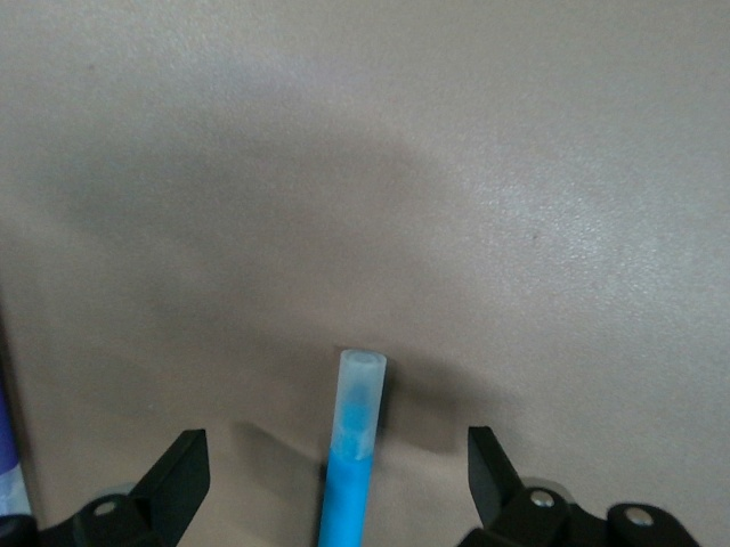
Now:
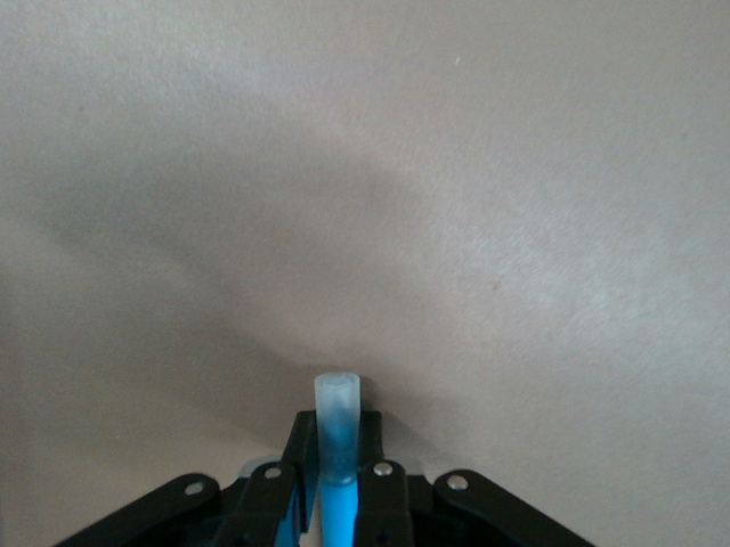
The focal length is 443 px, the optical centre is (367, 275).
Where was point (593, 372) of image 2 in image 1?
[647, 318]
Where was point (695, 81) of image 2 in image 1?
out of view
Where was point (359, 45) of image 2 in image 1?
out of view
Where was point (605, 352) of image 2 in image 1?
[660, 297]
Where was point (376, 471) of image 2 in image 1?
on the gripper
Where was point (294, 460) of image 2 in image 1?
on the gripper
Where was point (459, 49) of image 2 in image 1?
out of view
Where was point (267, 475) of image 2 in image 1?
on the gripper
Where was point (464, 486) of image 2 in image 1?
on the gripper
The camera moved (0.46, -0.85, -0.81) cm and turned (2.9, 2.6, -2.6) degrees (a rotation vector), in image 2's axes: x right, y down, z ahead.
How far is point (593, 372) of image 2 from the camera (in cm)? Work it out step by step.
Match in image 1: (647, 318)
Lens distortion: small
Without the rotation = (647, 318) rotated by (-2.9, -2.6, 2.6) degrees = (619, 351)
Shift in x = 619 - 593 = 26 px
Pixels from centre = 619 - 367 = 252 px
Depth = (focal length * move right - pixels from centre * move ahead) / shift = (443 * 0.46 - 252 * (-0.81)) / 26 = (203.78 - (-204.12)) / 26 = 407.9 / 26 = 15.7 cm
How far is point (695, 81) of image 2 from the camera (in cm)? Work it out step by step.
Match in image 1: out of view, so can't triangulate
Estimated depth ~ 13.9 cm
